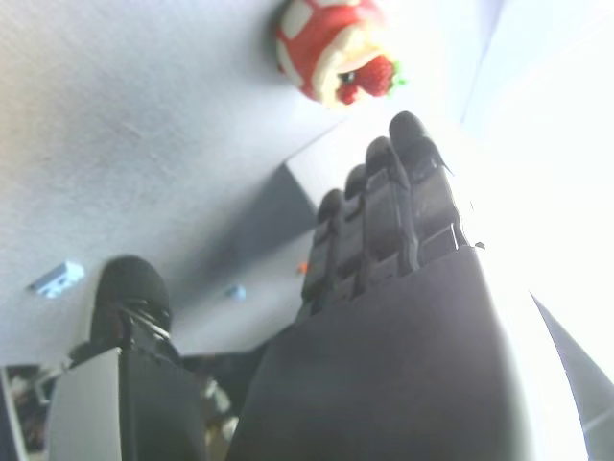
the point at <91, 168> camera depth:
19.8 centimeters
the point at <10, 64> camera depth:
13.5 centimeters
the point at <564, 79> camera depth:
26.5 centimeters
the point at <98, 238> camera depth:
24.8 centimeters
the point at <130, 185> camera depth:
22.5 centimeters
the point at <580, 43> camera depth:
23.5 centimeters
